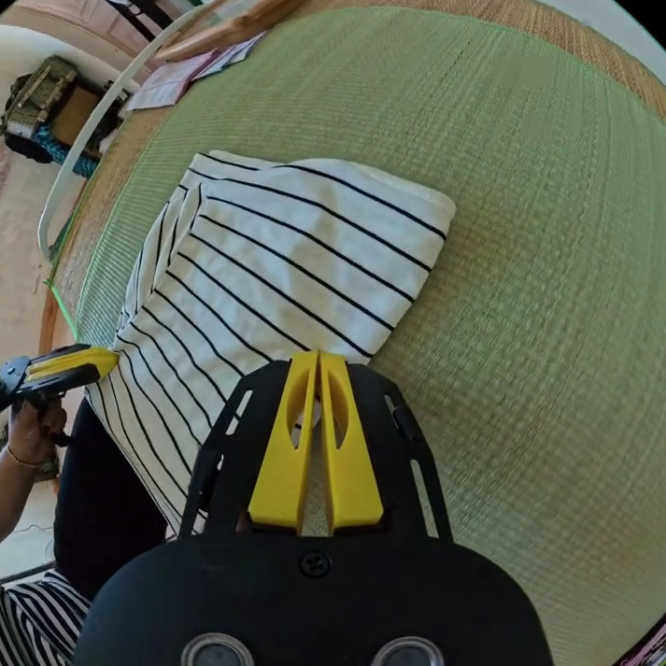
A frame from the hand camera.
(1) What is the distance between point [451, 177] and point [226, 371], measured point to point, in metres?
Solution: 0.245
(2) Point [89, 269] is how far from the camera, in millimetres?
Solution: 372
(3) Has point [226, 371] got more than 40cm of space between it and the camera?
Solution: No
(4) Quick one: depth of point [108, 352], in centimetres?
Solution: 25.0
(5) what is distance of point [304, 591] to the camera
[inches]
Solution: 1.4
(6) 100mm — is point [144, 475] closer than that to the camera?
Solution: No
